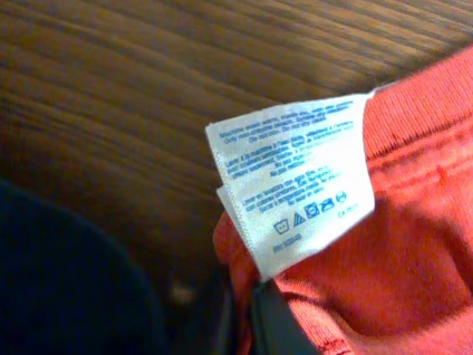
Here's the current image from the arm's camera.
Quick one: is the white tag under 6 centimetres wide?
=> yes
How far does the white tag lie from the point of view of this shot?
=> about 9.1 centimetres
